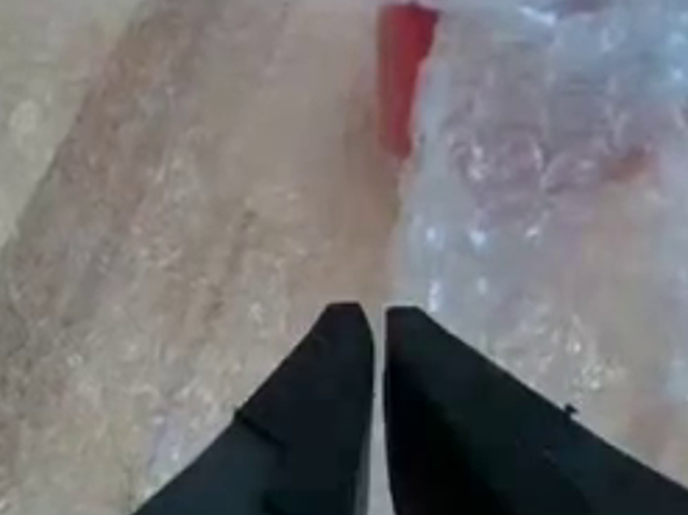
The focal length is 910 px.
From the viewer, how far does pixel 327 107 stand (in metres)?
0.278

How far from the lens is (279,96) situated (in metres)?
0.277

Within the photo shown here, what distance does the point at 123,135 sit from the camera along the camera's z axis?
0.868 feet

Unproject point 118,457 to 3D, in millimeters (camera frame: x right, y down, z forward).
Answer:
(-60, 53, 239)

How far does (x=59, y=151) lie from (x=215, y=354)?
7.6cm

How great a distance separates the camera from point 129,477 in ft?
0.781

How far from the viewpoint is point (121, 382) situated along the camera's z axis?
9.63 inches

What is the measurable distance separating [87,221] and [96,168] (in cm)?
1.7

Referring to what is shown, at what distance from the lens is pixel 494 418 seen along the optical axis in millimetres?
76

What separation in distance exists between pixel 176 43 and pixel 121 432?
0.390ft

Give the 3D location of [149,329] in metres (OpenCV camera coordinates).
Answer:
(-0.054, 0.020, 0.250)

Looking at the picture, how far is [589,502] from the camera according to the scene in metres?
0.064

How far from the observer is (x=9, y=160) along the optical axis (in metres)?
0.256

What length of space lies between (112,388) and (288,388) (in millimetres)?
174

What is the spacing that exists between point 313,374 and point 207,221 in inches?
7.19

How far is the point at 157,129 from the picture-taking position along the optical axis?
0.267 meters

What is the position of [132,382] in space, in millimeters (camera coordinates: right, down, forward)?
(-58, 34, 245)
